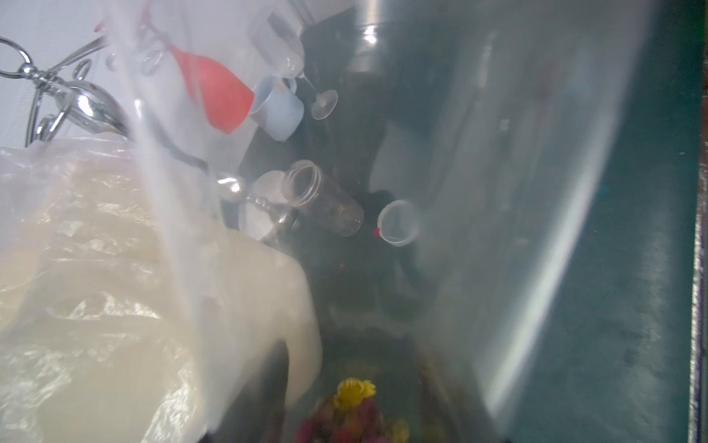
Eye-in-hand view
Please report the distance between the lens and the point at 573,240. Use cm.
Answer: Its depth is about 22.7 centimeters.
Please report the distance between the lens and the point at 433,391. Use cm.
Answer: Its depth is about 7.9 centimeters.
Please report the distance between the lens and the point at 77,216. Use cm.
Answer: Its depth is about 12.8 centimeters.
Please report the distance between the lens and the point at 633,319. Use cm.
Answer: Its depth is about 19.2 centimeters.
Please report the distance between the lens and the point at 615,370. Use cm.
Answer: Its depth is about 18.8 centimeters.
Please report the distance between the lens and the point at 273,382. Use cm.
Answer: Its depth is about 7.9 centimeters.
